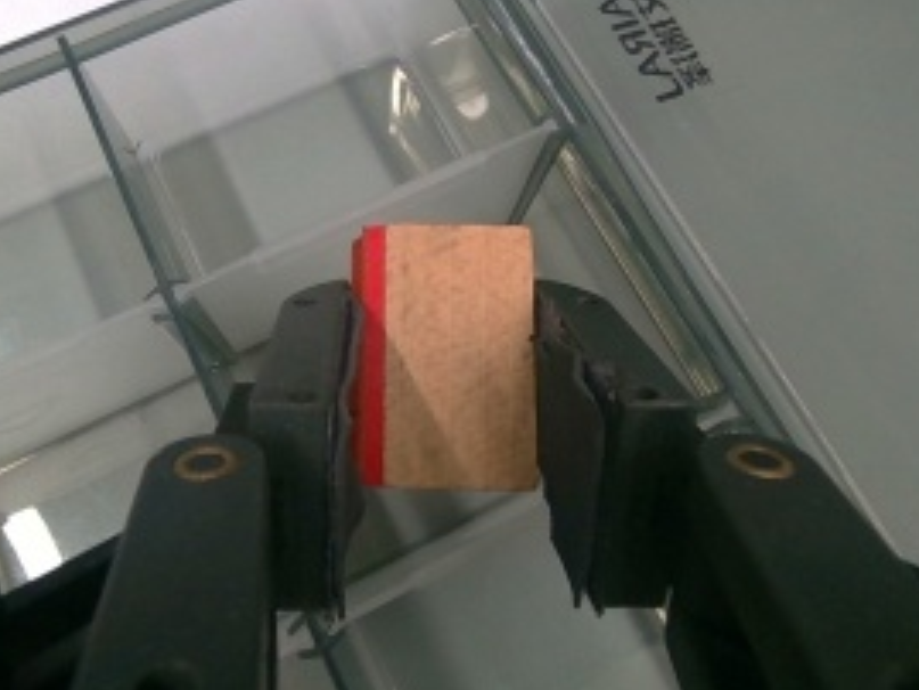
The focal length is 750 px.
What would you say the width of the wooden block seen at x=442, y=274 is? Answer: about 1.9 cm
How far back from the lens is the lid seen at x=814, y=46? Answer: about 16.0 cm
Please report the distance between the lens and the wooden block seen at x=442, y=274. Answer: about 8.5 cm
